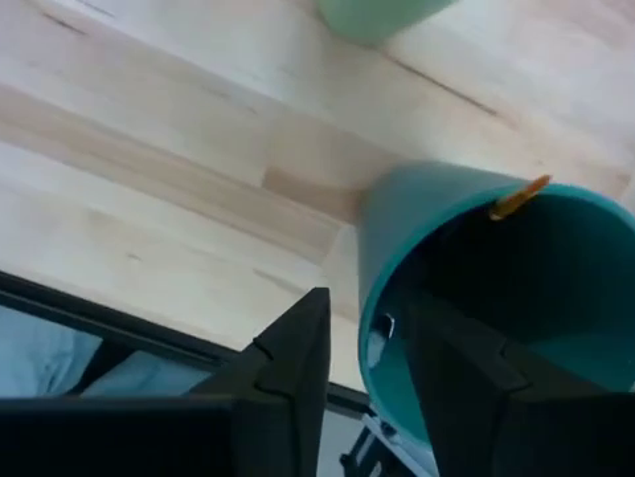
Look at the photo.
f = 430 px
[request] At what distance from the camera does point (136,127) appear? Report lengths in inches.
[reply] about 8.4 inches
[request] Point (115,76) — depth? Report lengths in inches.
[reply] about 8.1 inches
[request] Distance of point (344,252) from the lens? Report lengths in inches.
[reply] about 9.3 inches
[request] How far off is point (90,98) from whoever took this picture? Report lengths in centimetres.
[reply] about 20.8 centimetres
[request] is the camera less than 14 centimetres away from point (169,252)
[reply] nope
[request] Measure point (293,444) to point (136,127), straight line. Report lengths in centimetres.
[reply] about 19.3 centimetres
